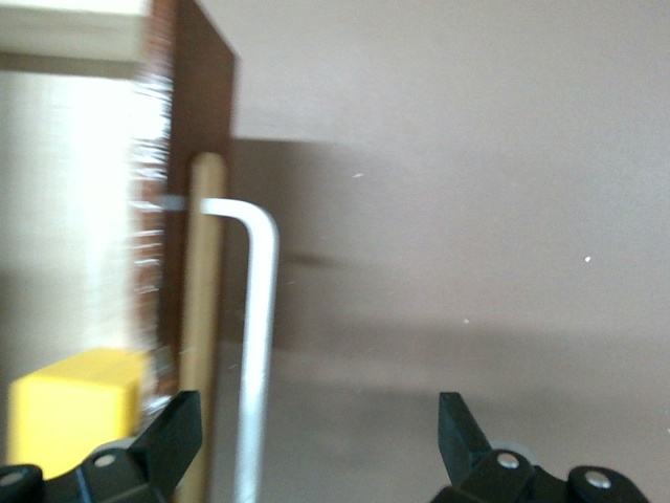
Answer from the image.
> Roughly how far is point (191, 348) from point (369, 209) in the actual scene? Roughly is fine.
19 cm
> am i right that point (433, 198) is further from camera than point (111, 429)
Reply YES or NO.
YES
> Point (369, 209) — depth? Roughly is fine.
33 cm
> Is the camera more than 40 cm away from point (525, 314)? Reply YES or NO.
NO
